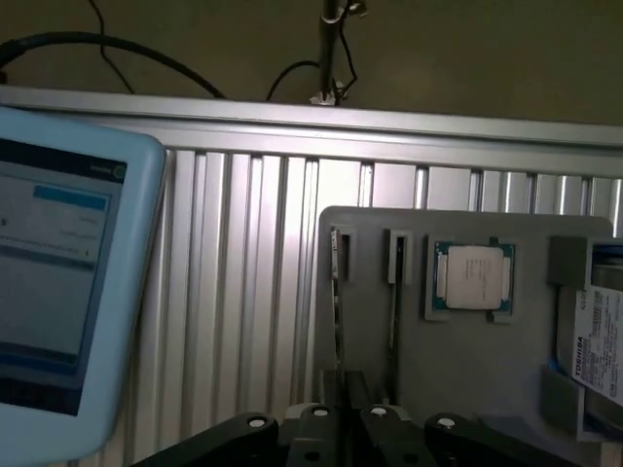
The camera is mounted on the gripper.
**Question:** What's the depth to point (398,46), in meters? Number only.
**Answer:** 1.125

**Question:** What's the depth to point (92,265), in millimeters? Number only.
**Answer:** 244

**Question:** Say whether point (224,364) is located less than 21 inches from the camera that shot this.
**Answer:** yes

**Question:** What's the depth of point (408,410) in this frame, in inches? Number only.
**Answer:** 10.7

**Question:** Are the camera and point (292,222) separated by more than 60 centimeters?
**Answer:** no

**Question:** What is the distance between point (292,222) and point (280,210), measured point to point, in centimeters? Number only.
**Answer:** 1.2

